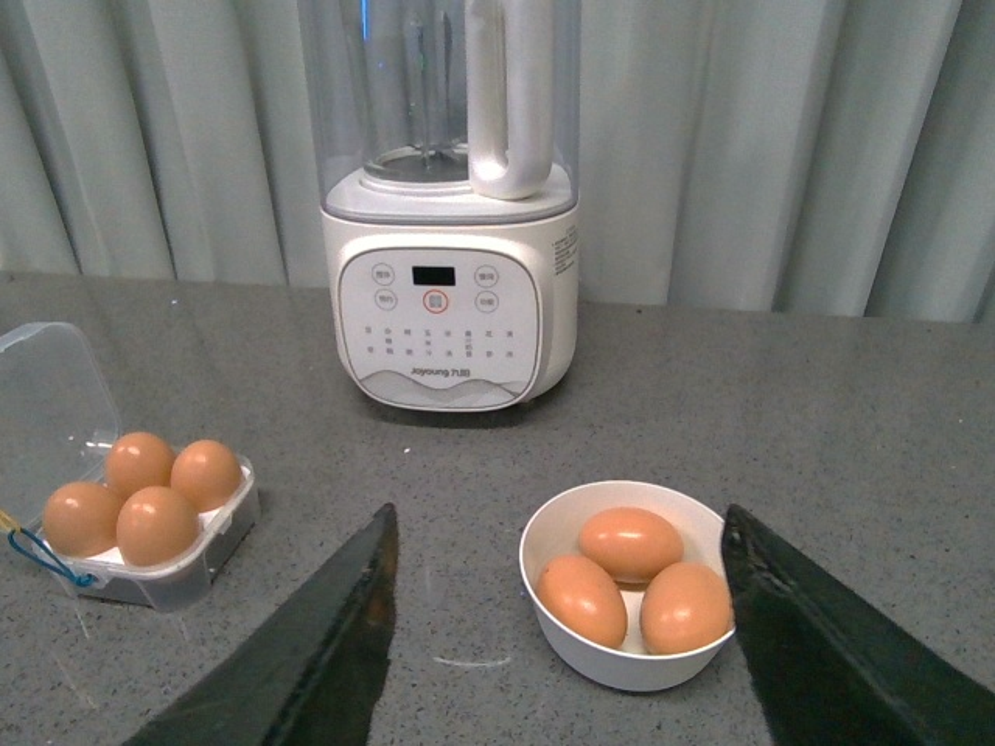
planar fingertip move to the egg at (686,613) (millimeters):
right: 82, then down: 176
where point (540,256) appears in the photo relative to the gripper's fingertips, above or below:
above
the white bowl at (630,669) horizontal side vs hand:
right
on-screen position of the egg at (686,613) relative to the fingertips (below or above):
below
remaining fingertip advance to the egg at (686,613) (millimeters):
126
